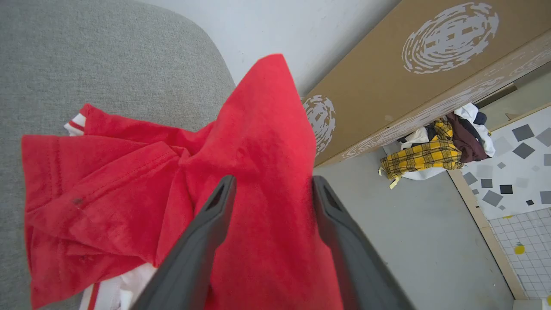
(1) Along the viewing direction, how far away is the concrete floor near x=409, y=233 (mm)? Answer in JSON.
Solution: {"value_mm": 963}
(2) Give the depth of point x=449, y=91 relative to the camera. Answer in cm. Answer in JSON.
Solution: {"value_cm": 47.0}
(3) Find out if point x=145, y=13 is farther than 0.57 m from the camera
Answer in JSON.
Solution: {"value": false}
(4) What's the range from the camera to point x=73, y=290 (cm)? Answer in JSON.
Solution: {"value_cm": 11.4}
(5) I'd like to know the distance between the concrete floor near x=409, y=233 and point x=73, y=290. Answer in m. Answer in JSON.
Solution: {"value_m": 1.157}
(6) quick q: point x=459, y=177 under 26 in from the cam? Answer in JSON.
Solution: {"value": false}
